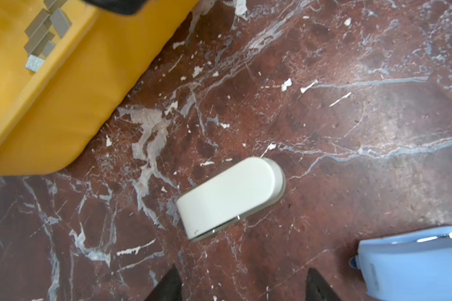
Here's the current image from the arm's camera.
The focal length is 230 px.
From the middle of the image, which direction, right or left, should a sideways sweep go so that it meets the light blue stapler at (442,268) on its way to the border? right
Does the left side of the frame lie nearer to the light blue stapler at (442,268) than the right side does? no
